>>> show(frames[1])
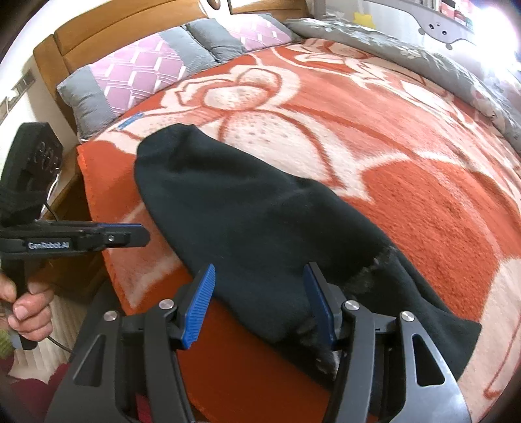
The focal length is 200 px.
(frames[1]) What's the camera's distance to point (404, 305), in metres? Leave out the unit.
0.113

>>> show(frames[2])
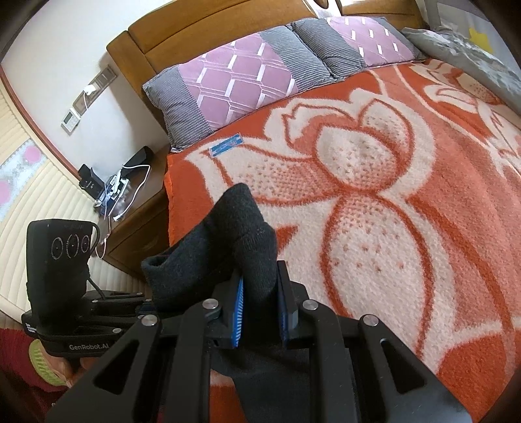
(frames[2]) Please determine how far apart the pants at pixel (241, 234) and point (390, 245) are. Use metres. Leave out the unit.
0.218

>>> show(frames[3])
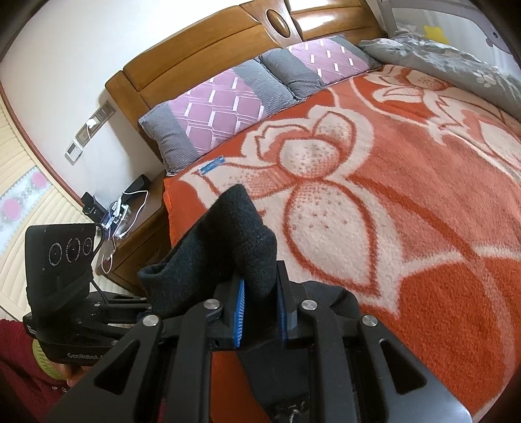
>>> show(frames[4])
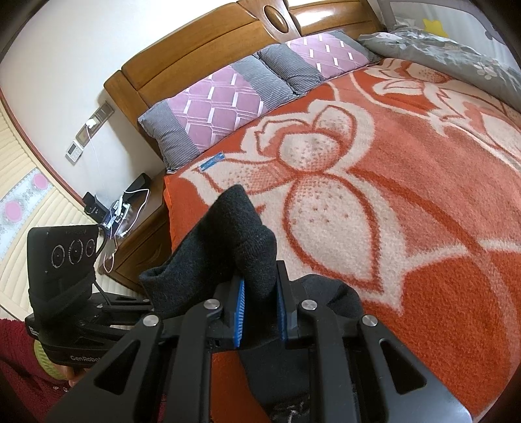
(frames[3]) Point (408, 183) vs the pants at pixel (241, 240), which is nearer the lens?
pants at pixel (241, 240)

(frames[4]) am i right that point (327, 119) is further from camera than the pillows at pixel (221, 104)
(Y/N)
N

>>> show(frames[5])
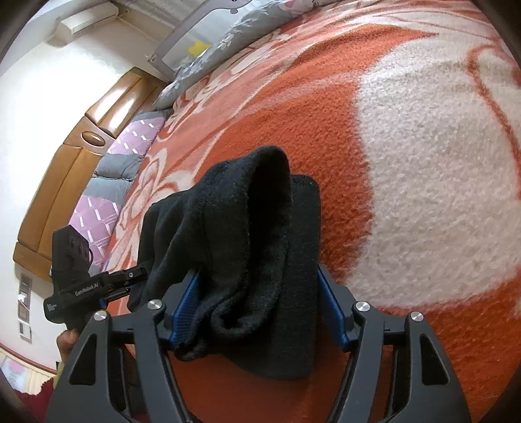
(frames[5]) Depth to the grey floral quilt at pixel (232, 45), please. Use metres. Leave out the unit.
0.658

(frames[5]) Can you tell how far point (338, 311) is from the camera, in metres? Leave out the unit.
0.070

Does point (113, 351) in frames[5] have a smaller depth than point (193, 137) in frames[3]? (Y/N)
Y

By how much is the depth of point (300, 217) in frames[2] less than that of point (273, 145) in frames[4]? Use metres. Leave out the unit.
0.246

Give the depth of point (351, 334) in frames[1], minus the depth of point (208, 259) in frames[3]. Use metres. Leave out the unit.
-0.058

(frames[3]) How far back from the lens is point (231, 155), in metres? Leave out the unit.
0.651

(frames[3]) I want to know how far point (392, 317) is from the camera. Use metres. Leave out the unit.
0.184

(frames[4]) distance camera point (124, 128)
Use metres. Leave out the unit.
0.787

